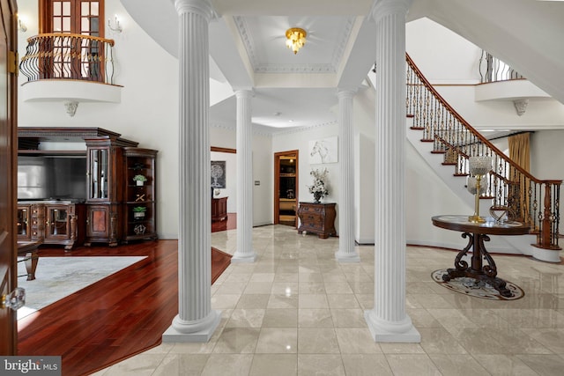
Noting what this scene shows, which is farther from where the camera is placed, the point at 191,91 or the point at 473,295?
the point at 473,295

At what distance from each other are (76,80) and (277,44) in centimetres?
450

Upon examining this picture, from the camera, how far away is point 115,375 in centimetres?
170

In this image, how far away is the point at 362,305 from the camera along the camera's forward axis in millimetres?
2684

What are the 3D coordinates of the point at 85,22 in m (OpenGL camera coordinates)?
(-4.37, 3.69, -5.83)

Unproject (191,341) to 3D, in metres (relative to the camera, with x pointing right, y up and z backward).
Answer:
(-0.71, -1.21, -2.07)

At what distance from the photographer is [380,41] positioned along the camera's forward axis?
7.12 feet

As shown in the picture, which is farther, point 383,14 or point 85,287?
point 85,287

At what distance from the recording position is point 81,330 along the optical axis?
2.25 m

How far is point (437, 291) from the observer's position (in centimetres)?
301

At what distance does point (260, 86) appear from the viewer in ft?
13.9

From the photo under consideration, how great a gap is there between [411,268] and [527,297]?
126cm

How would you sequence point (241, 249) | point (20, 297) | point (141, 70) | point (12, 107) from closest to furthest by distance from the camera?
point (20, 297)
point (12, 107)
point (241, 249)
point (141, 70)

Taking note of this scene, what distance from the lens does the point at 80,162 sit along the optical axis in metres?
5.49

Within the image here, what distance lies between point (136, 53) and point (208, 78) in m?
4.73

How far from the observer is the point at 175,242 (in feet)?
18.1

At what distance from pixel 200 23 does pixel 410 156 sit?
14.5ft

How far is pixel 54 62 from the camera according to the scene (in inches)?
217

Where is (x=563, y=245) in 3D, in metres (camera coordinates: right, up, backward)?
(5.46, -1.11, -5.07)

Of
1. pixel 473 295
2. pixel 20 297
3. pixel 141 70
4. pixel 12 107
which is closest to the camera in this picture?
pixel 20 297

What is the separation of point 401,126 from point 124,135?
581cm

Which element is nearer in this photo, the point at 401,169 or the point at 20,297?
the point at 20,297

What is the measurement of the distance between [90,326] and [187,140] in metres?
1.88
